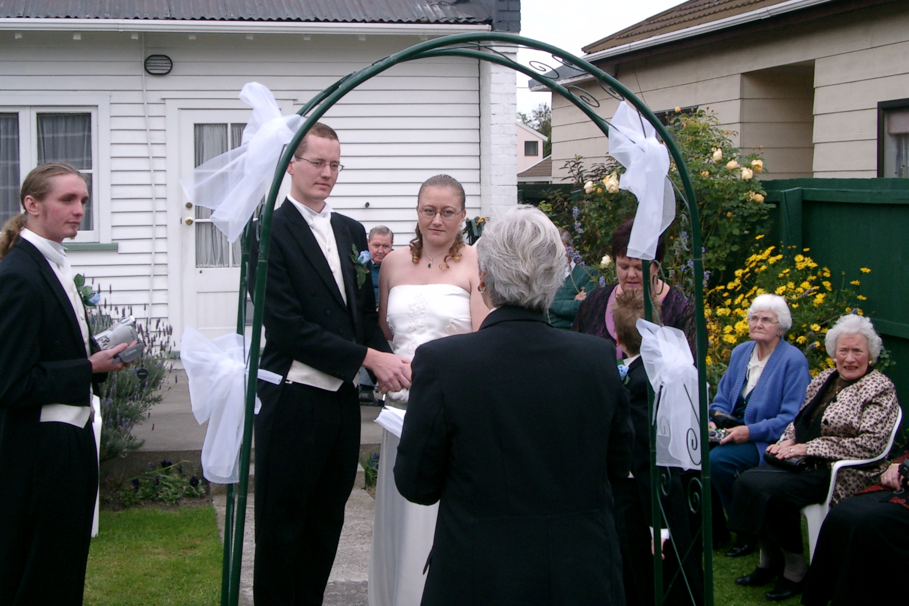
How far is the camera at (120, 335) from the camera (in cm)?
425.0
